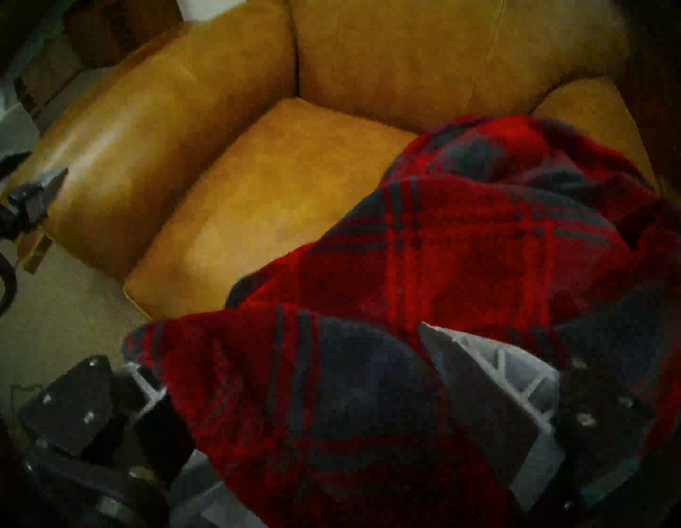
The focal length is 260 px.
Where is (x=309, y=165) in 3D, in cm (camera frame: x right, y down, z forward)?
(-4.7, -15.9, 43.5)

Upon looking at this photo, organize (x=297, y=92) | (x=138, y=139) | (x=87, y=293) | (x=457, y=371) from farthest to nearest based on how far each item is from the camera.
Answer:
1. (x=87, y=293)
2. (x=297, y=92)
3. (x=138, y=139)
4. (x=457, y=371)

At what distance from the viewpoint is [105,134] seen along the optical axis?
0.323 metres

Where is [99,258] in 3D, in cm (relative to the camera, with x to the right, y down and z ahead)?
(-37.5, -0.1, 35.4)

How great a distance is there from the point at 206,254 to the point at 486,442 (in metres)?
0.409

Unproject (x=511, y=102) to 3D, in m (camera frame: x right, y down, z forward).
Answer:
(0.313, -0.280, 0.403)

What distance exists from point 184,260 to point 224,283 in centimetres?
8.7

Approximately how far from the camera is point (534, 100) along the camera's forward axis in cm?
39.4

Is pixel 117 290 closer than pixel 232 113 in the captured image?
No

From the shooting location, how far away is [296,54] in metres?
0.535

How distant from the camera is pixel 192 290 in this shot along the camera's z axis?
1.223 feet

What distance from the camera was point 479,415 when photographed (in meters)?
0.070

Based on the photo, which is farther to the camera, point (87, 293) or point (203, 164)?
point (87, 293)

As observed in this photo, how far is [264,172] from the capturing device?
434 mm

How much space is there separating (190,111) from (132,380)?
1.565ft

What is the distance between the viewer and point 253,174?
0.434 metres

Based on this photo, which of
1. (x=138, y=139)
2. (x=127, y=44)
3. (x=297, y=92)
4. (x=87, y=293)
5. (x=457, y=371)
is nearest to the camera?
(x=457, y=371)

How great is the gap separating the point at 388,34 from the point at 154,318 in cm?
62.6

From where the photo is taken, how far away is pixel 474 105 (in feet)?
1.407

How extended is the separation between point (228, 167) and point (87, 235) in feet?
0.833

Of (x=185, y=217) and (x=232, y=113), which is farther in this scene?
(x=232, y=113)

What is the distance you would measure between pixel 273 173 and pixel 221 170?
0.347 ft

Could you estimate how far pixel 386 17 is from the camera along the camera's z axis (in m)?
0.392
